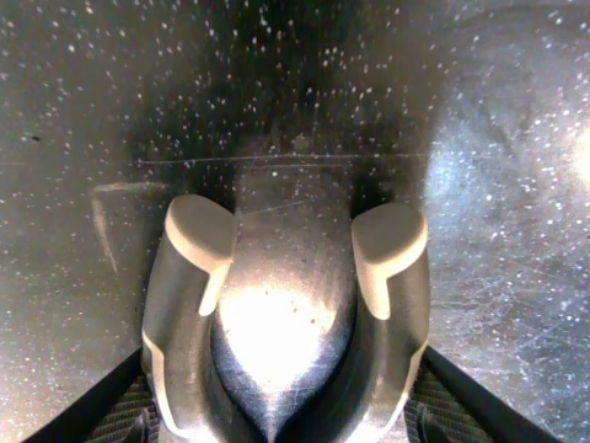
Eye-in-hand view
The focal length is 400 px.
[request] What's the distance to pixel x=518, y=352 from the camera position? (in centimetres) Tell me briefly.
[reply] Depth: 10.2 centimetres.
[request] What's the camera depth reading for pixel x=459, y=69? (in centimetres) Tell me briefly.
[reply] 6.4 centimetres or so.
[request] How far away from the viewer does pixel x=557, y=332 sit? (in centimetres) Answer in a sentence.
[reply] It's roughly 10.0 centimetres from the lens.
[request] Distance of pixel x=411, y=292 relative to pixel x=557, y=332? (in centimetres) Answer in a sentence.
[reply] The distance is about 5.4 centimetres.
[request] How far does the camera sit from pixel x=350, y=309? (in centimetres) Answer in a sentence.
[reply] It's about 8.7 centimetres away.
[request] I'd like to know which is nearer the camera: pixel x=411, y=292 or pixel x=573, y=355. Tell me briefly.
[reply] Pixel x=411, y=292, I think.
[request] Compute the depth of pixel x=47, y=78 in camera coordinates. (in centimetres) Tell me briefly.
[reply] Roughly 5.8 centimetres.
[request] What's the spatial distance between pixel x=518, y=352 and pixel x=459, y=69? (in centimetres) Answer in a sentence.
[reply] It's about 7.5 centimetres.
